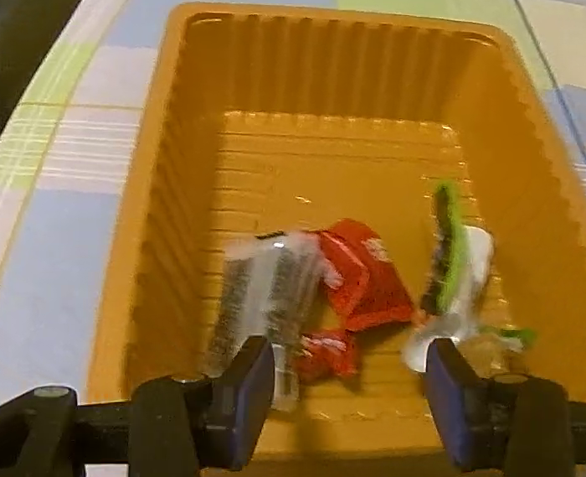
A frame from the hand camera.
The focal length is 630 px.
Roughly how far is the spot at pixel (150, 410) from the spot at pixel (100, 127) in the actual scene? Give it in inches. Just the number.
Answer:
12.6
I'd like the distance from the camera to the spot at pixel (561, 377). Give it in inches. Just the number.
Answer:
10.3
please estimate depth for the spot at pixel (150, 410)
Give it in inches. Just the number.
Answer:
3.7
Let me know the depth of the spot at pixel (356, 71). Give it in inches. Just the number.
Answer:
15.0
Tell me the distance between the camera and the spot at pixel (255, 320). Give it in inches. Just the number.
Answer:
10.4
